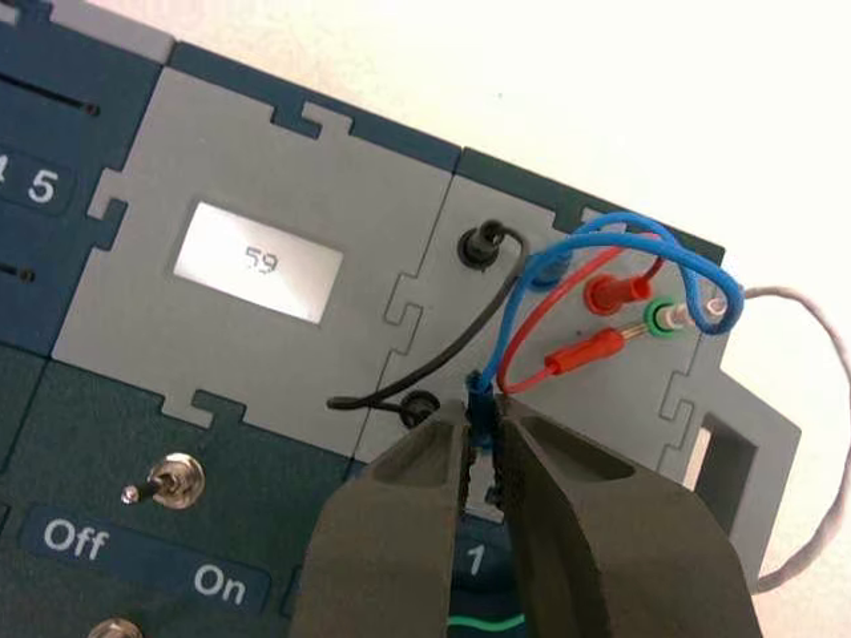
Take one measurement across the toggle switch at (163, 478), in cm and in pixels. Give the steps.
Real size: about 1.4 cm
Edge pixels: (163, 457), (163, 505)
Size in pixels = 505 - 457 = 48 px
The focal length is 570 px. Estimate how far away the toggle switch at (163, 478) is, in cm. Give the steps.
Depth = focal length * real size / size in pixels = 570 * 1.4 / 48 = 16.6 cm
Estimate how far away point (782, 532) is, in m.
0.28
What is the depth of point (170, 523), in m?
0.18
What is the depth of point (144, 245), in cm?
18.1
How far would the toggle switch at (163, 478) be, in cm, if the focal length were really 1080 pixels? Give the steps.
Depth = focal length * real size / size in pixels = 1080 * 1.4 / 48 = 31.5 cm
